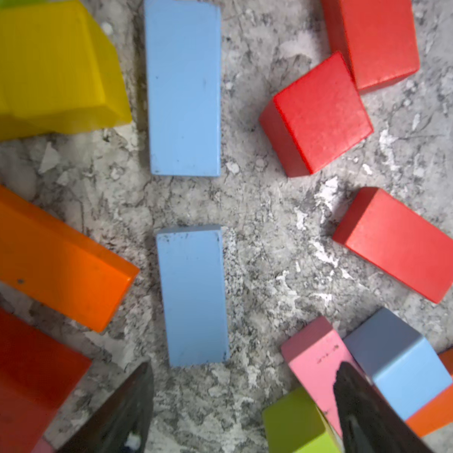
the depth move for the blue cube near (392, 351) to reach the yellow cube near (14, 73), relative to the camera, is closer
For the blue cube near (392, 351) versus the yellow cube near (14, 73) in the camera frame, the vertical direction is down.
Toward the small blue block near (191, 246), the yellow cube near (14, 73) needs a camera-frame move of 4.8 centimetres to the right, 5.1 centimetres down and 2.9 centimetres forward.
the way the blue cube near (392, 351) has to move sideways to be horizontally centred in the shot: left.
